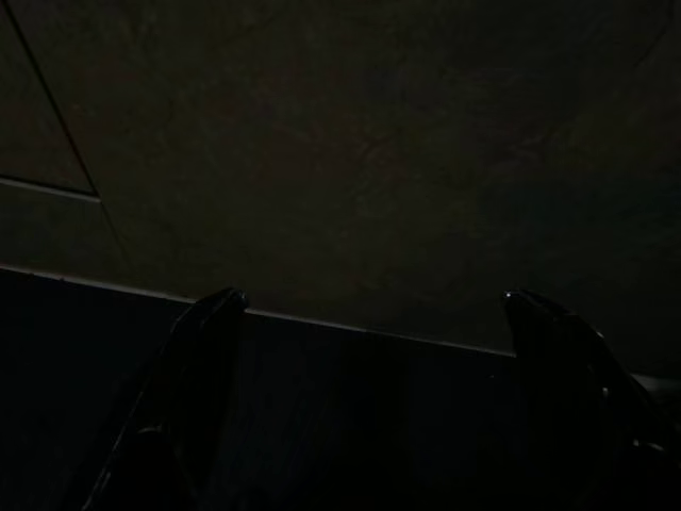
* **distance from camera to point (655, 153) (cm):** 30.5
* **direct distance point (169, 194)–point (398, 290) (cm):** 29.1
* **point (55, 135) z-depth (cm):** 34.8
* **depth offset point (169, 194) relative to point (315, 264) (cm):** -10.3
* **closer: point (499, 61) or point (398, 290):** point (499, 61)
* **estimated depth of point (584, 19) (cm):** 22.8
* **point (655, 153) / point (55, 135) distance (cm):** 45.4
